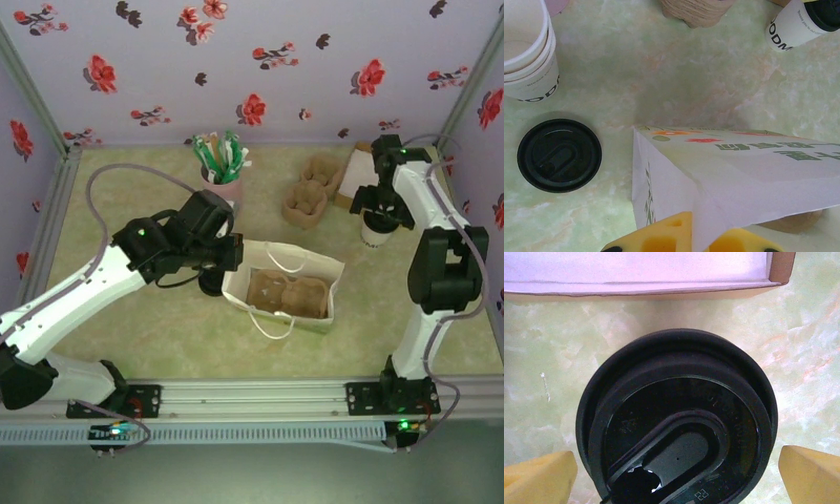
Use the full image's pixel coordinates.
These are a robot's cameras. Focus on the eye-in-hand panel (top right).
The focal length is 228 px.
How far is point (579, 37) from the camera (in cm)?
31.2
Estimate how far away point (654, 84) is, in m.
0.345
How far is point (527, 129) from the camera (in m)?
0.279
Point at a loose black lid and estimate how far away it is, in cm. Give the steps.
Location: (559, 154)
Edges: (559, 119), (559, 192)
Size in pixels = 192 - 119 = 73 px
Actual size ~ 8.7 cm
Distance = focal length * actual size / size in pixels = 228 * 8.7 / 73 = 27.2 cm
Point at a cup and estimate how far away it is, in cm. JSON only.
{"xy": [797, 26], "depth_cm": 36.2}
